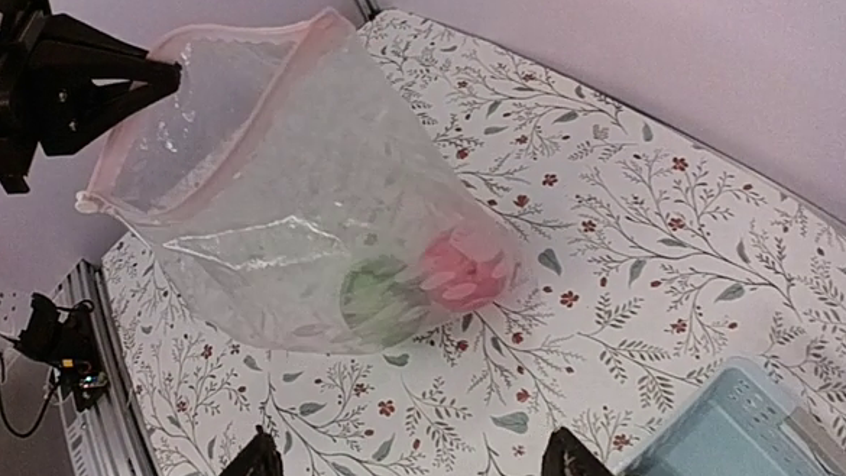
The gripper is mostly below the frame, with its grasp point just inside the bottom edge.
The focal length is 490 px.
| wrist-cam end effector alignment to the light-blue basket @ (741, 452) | Right 0.27 m; down 0.22 m. |
